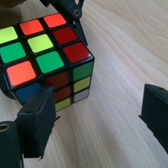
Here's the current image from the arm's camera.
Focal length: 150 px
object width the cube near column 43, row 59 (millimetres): 56
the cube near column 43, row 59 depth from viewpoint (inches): 3.3
